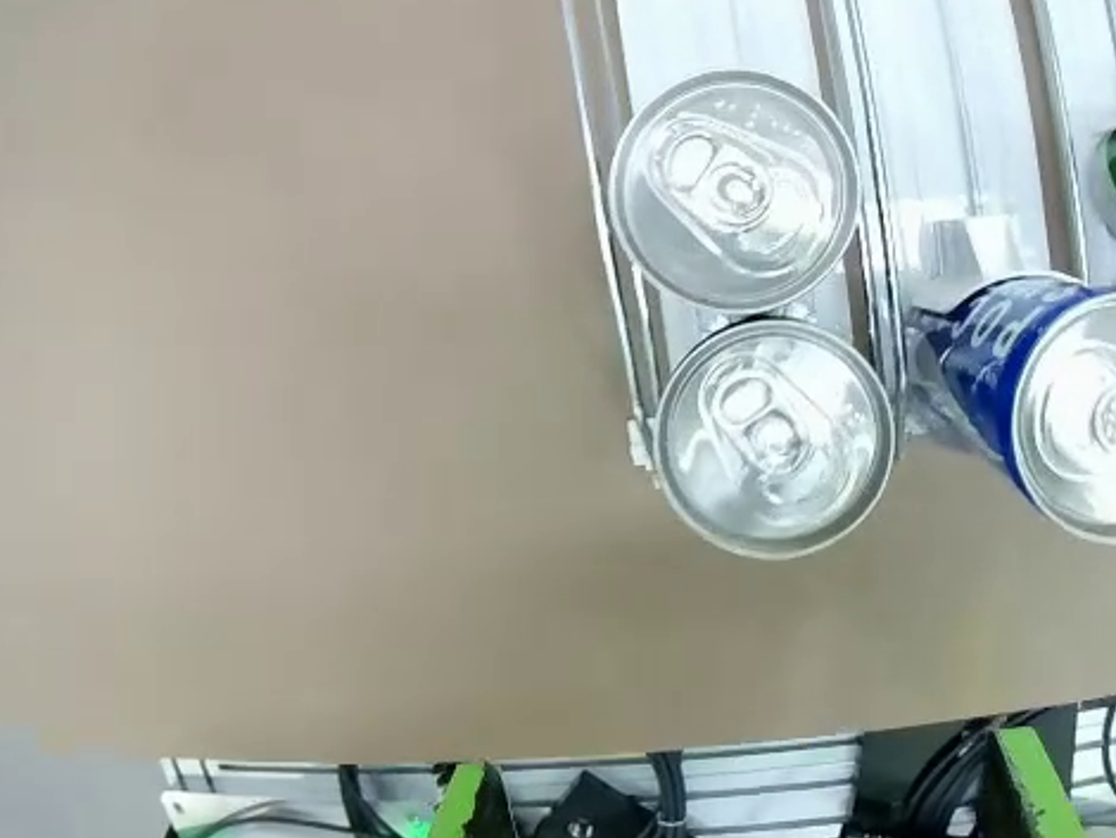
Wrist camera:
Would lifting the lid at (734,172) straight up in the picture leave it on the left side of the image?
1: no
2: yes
1
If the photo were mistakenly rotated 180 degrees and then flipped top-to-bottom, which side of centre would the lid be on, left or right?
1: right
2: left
2
